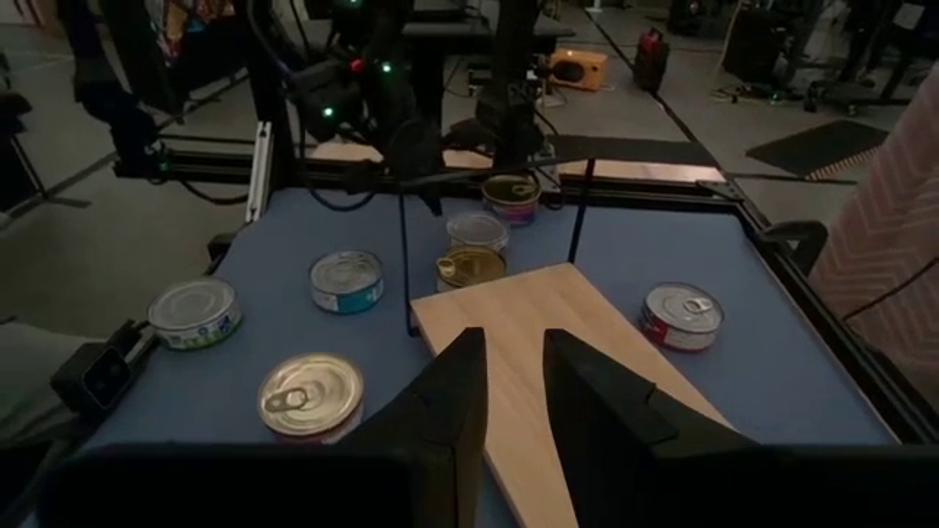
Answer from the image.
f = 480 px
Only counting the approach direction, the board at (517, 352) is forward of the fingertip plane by 29 cm.
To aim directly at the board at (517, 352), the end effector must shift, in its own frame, down.
